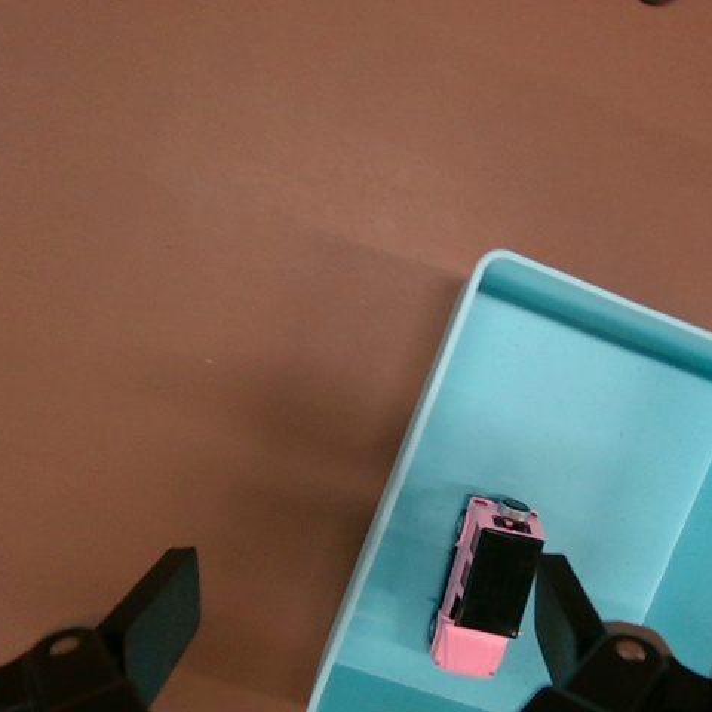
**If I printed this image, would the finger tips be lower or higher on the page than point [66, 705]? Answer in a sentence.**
In the image, the finger tips appear higher than point [66, 705].

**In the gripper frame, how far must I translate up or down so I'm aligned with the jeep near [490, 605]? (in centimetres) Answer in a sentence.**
That's 12.2 centimeters down, gripper frame.

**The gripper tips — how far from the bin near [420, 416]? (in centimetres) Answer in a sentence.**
It measures 15.0 centimeters.

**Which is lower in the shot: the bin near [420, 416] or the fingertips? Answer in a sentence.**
The fingertips are lower in the shot.

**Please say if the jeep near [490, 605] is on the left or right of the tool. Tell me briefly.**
Looks like right.

